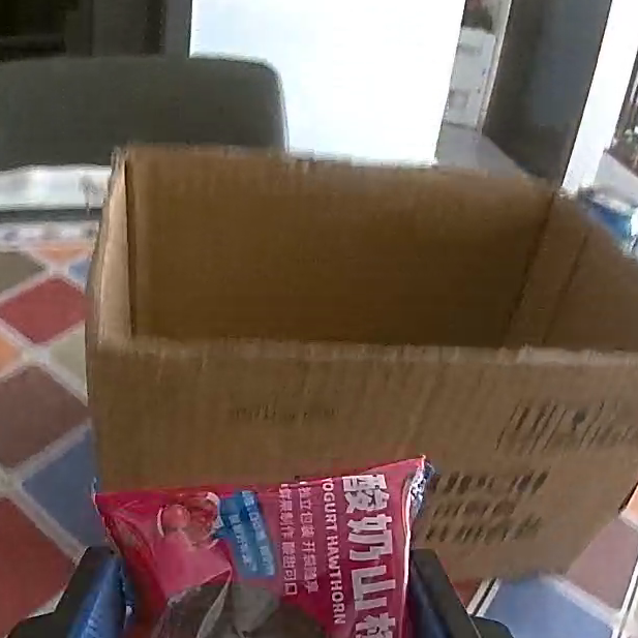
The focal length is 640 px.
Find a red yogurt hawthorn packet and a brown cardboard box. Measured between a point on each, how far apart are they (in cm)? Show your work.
Red yogurt hawthorn packet: at (269, 614), depth ≈ 10.9 cm
Brown cardboard box: at (286, 316), depth ≈ 34.2 cm
Difference across the image ≈ 8.5 cm
Depth difference = 34.2 - 10.9 = 23.3 cm
Straight-line distance = √(difference across the image² + depth difference²) = √(8.5² + 23.3²) = 24.8 cm
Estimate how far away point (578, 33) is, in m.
2.396
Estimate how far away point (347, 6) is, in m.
1.164
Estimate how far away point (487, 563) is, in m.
0.280
